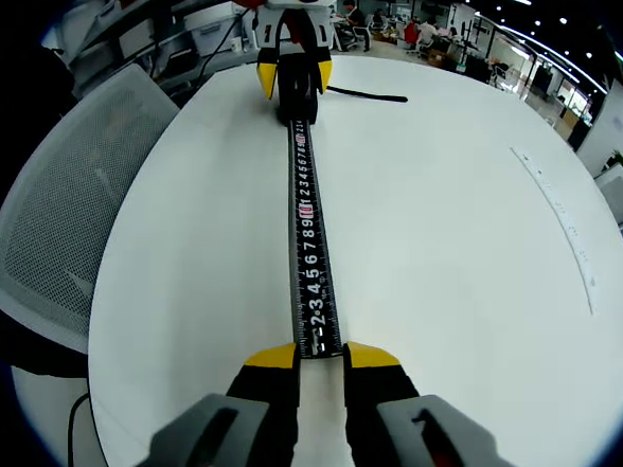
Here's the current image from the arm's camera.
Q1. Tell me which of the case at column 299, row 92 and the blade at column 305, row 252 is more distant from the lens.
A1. The case

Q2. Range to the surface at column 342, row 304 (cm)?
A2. ~14.2 centimeters

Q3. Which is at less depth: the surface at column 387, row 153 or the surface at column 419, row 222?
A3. The surface at column 419, row 222

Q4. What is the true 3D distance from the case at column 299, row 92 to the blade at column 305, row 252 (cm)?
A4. ~18.8 centimeters

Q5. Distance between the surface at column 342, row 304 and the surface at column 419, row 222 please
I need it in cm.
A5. ~9.5 centimeters

